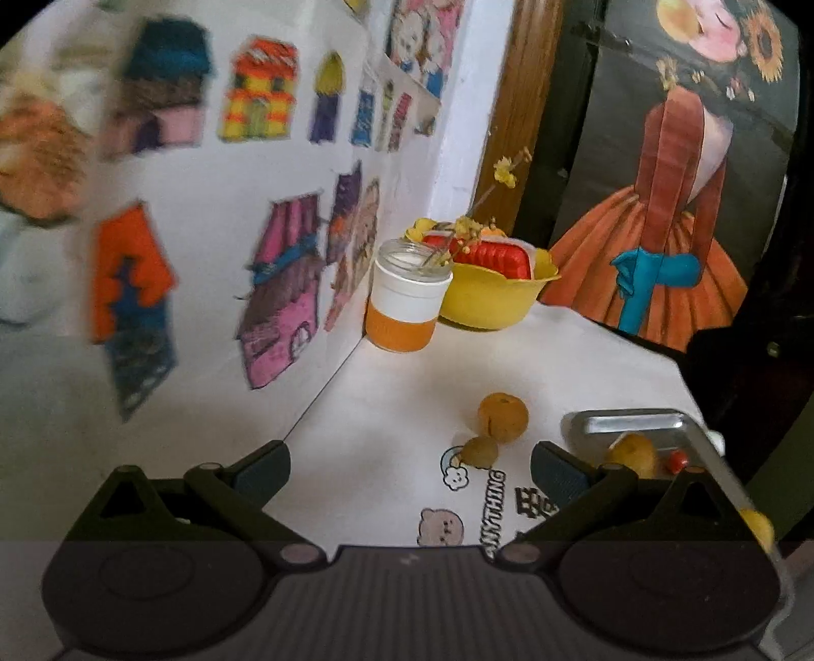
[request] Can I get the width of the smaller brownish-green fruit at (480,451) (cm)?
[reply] 3.0 centimeters
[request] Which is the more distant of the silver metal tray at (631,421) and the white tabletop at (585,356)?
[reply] the white tabletop
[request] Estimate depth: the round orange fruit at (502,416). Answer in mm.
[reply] 310 millimeters
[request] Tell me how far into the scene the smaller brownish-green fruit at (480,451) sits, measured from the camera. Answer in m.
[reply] 0.291 meters
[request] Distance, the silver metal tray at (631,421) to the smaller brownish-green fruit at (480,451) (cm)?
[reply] 20.7 centimeters
